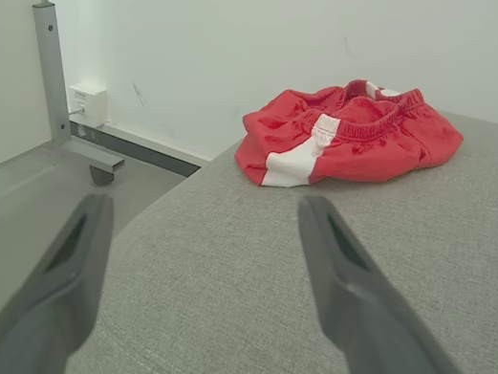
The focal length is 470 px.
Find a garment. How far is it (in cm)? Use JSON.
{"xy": [348, 133], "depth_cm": 38.0}
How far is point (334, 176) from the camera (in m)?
0.364
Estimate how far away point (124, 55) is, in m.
1.035
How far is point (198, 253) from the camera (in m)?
0.328
